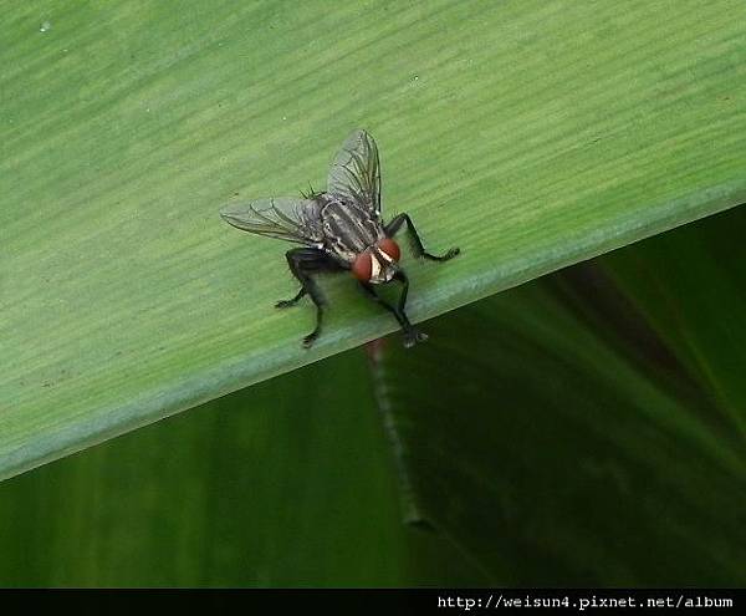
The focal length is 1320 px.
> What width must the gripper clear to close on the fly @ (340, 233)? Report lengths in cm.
approx. 1.2 centimetres
